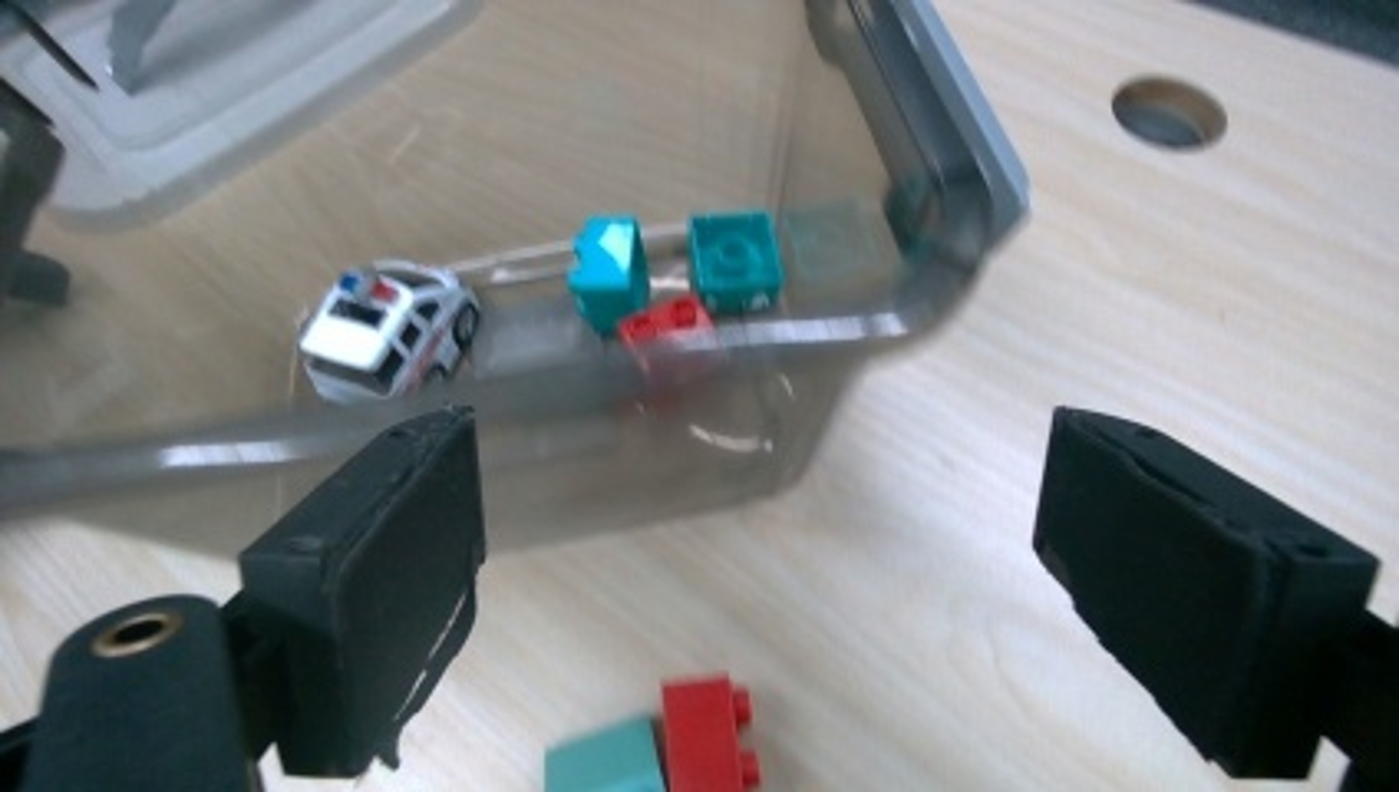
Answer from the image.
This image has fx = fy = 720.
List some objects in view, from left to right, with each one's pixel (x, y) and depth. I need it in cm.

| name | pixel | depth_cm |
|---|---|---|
| clear plastic bin | [166, 397] | 28.4 |
| clear plastic bin | [186, 94] | 35.2 |
| white toy car | [387, 328] | 24.1 |
| teal toy block | [608, 282] | 25.6 |
| red toy block | [684, 311] | 26.4 |
| red toy block | [701, 721] | 19.0 |
| teal toy block | [737, 265] | 27.0 |

